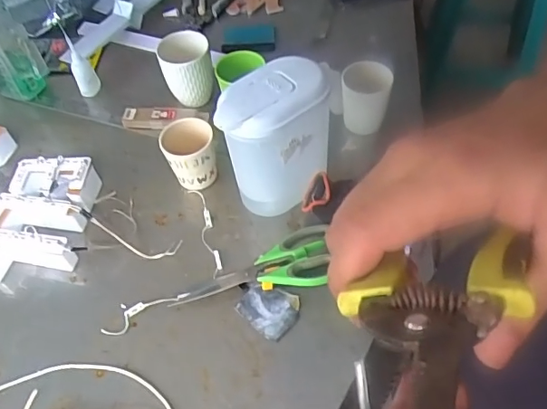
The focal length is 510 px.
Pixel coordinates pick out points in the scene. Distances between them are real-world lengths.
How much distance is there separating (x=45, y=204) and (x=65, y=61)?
0.357m

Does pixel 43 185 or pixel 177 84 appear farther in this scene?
pixel 177 84

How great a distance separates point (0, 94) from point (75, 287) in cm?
48.3

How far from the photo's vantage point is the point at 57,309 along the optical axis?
65.8cm

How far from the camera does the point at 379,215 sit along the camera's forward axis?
0.190m

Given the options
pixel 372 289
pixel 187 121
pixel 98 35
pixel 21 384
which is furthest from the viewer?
pixel 98 35

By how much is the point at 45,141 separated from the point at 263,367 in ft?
1.815

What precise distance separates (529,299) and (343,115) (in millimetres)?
591

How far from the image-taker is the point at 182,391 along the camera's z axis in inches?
22.42

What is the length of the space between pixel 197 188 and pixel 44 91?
403 millimetres

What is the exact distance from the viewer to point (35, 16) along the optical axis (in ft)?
3.804

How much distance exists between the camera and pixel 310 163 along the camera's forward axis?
2.158 ft

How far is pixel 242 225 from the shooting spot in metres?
0.713

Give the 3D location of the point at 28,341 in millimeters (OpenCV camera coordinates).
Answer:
(-304, 170, 629)

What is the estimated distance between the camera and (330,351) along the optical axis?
1.889 feet

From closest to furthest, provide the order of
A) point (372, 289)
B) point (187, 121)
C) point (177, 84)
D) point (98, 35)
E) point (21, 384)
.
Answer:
point (372, 289)
point (21, 384)
point (187, 121)
point (177, 84)
point (98, 35)

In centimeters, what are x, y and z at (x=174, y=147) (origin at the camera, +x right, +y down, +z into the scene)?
(-14.0, -8.1, 71.4)

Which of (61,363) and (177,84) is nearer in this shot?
(61,363)

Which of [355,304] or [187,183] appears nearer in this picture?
[355,304]

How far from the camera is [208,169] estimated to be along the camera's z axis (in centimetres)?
71.9

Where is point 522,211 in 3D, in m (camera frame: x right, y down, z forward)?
(0.093, 0.003, 0.190)

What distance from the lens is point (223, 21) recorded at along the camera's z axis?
1023mm

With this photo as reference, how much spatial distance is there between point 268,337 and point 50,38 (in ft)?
2.631
